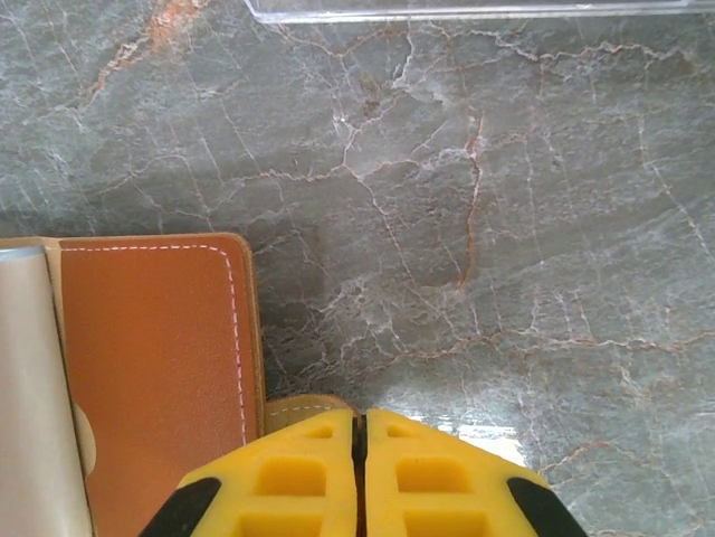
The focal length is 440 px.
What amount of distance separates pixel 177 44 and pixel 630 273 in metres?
0.13

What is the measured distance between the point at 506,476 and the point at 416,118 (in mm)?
81

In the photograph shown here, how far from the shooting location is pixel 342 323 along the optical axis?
0.12m

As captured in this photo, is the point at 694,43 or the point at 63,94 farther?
the point at 63,94

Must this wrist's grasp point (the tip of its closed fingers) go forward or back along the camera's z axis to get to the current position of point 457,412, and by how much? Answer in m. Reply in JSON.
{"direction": "forward", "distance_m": 0.024}

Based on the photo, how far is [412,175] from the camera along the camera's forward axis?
0.362 feet

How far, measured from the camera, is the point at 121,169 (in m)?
0.12

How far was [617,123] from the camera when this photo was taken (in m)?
0.10

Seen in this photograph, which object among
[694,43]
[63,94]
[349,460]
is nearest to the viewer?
[349,460]

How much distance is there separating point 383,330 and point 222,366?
42 millimetres

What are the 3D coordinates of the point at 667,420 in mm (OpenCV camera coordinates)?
(78, 40, 110)

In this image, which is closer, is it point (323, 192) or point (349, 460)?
point (349, 460)

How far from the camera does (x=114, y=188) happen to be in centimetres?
12.2

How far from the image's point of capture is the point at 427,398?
0.12 meters

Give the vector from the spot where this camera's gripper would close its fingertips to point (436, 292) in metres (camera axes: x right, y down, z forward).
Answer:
(0.019, -0.028, 0.021)

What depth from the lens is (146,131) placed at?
0.388 ft

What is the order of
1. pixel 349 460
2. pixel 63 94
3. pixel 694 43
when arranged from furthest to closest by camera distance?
1. pixel 63 94
2. pixel 694 43
3. pixel 349 460

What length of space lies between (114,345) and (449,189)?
0.292 feet

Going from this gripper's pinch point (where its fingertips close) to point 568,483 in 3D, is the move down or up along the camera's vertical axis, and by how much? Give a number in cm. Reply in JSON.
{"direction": "down", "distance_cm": 2.4}

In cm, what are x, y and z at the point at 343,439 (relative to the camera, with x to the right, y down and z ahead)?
(-0.3, 3.0, 7.5)

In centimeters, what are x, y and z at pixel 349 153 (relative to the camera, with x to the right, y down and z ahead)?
(-0.3, -2.8, 11.2)

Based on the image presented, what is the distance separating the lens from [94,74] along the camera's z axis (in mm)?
118

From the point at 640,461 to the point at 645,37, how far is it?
10.4 cm

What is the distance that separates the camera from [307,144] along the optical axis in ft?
0.37

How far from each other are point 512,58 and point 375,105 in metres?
0.03

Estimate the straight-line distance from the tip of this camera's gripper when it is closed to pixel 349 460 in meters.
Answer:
0.03
